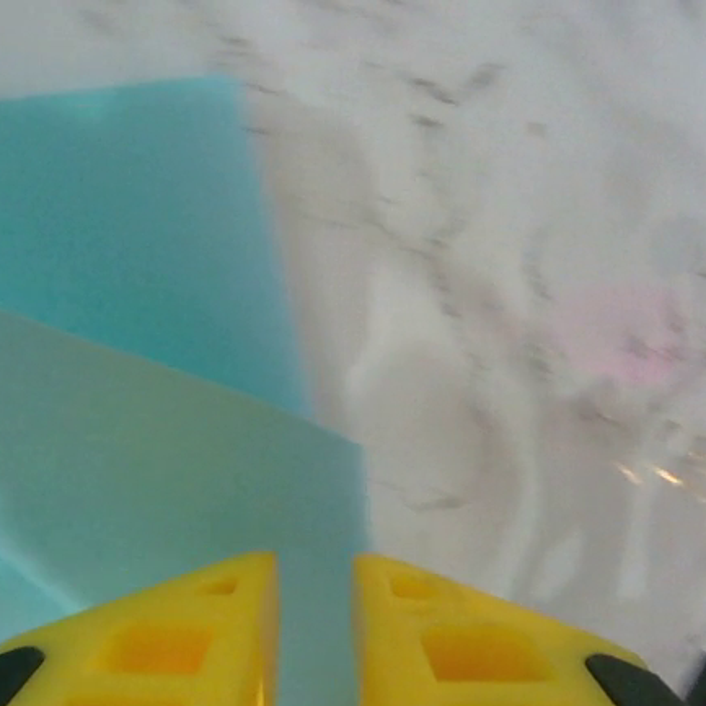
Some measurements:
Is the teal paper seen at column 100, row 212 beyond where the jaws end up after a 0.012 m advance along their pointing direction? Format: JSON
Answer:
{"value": true}
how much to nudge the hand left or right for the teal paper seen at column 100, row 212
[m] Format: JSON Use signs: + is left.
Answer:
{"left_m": 0.033}
